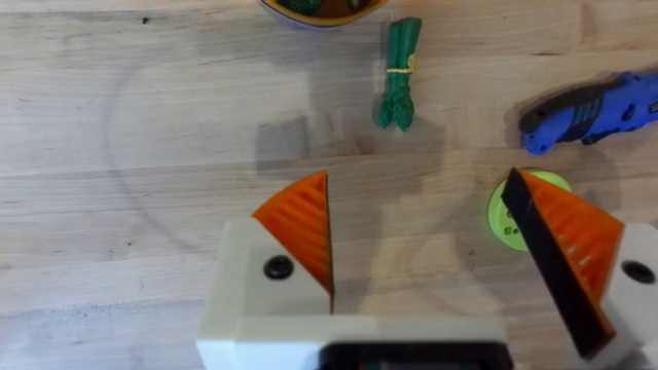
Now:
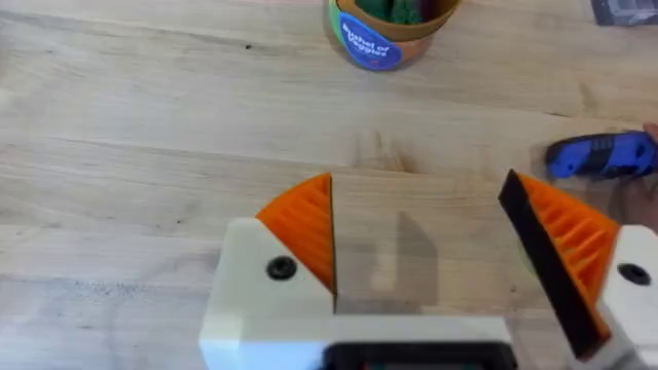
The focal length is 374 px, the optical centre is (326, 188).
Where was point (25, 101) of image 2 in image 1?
out of view
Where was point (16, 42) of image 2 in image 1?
out of view
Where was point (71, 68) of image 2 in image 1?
out of view
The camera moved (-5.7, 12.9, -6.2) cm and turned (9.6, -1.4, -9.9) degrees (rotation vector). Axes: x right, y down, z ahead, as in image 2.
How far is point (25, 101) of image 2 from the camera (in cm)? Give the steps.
Same point in image 1: out of view, so can't triangulate
Estimated depth ≈ 39.9 cm
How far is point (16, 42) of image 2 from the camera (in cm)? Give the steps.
Same point in image 1: out of view, so can't triangulate
Estimated depth ≈ 39.9 cm
